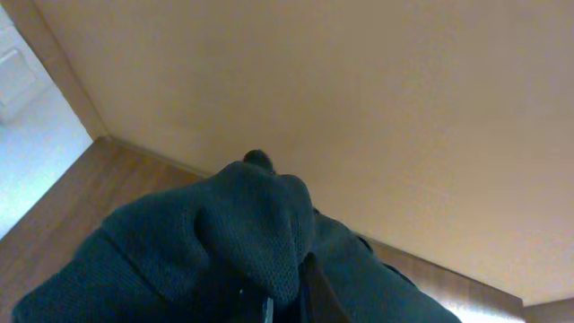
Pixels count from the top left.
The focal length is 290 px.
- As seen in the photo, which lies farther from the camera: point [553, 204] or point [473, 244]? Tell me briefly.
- point [473, 244]
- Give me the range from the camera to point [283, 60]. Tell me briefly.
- Estimated at 29.1 centimeters.
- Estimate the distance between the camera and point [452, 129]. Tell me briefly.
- Close to 28.6 centimeters.
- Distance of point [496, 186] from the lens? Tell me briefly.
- Somewhere near 32.2 centimeters.
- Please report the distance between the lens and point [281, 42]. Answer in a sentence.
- The camera is 27.7 centimeters from point [281, 42].
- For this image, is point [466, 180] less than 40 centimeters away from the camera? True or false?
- true
